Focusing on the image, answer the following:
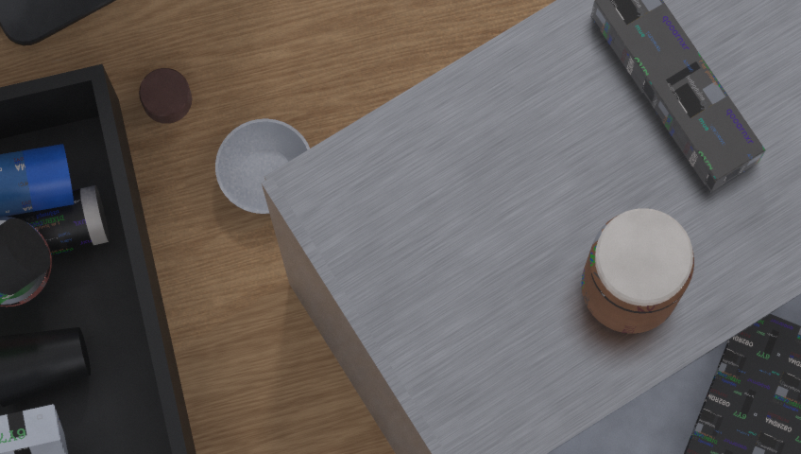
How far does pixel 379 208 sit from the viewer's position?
1.771m

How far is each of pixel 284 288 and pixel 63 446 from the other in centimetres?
28.0

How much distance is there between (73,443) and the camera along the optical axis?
2131mm

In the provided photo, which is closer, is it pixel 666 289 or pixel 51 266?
pixel 666 289

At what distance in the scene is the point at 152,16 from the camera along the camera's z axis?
2.235 meters

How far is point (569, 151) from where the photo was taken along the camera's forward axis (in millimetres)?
1781

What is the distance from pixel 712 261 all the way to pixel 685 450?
18.8 centimetres

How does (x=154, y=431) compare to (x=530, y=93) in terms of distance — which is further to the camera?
(x=154, y=431)

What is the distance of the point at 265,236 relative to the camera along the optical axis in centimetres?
218.0

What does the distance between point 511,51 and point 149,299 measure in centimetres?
46.2

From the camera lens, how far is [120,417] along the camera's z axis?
213.6 cm

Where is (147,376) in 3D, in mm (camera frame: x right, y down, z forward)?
(-250, 148, 2145)

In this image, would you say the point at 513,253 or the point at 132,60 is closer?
the point at 513,253

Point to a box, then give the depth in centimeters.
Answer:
(679,88), 175.0 centimeters

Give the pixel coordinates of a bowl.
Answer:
(255, 160)

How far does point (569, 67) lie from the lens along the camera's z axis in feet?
5.896

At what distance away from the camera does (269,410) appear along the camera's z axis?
2.140 m

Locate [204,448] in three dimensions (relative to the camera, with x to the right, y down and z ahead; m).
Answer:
(-0.193, 0.218, 2.131)

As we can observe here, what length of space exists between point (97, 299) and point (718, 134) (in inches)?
28.16
